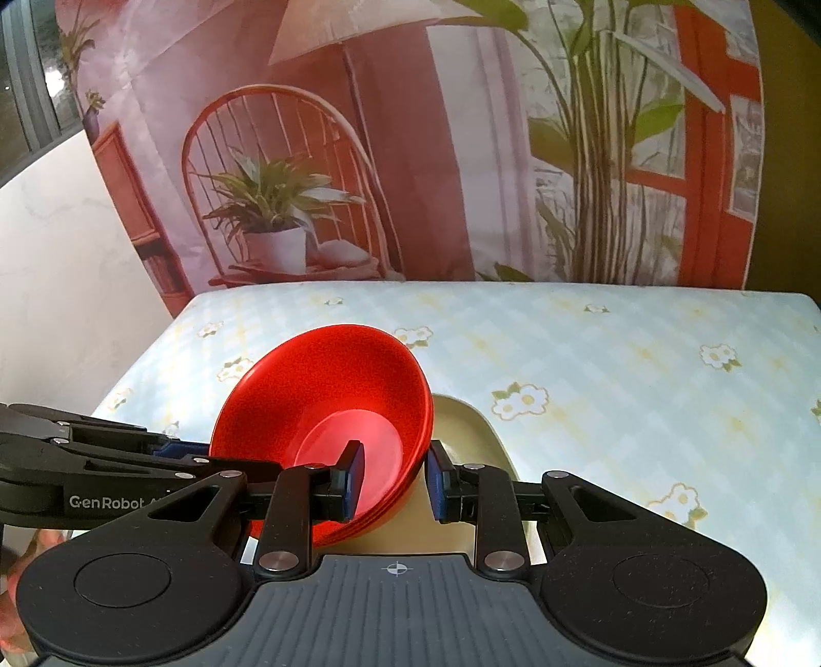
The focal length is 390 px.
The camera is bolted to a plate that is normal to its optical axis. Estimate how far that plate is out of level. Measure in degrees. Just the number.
55

